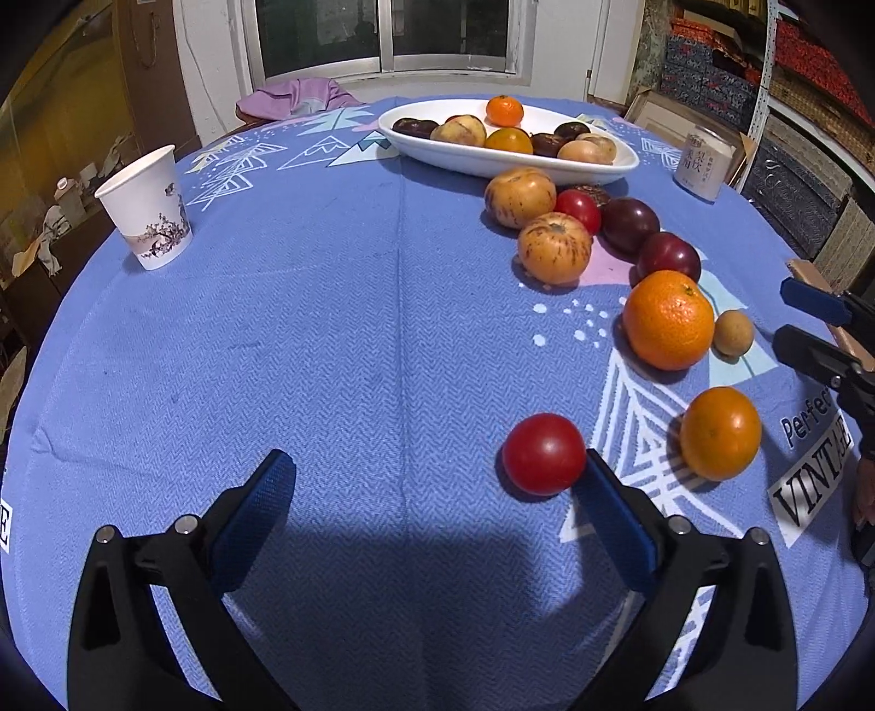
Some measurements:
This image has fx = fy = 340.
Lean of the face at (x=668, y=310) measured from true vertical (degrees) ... 50 deg
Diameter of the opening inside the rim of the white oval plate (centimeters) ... 24.4 cm
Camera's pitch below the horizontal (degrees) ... 53 deg
